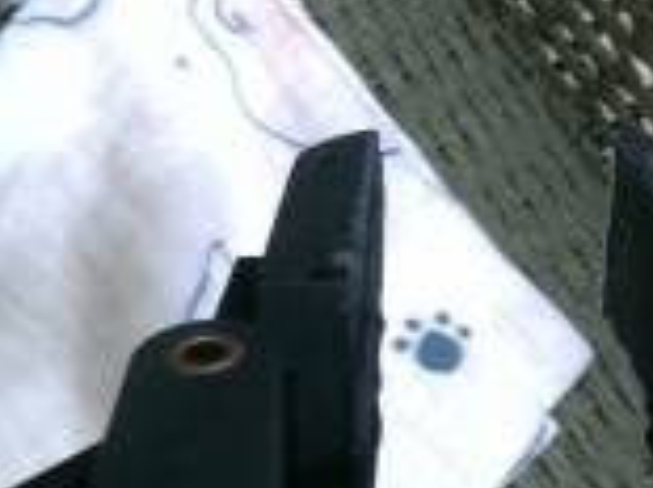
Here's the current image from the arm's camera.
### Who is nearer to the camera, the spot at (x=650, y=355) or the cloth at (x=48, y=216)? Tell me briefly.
The spot at (x=650, y=355).

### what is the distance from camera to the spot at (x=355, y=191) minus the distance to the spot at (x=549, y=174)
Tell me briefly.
-0.163 m.

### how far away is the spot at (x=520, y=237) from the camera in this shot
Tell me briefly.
0.245 m or so.

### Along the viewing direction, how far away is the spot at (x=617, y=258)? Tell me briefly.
Roughly 0.104 m from the viewpoint.

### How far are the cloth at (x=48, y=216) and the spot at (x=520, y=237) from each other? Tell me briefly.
Roughly 0.121 m.

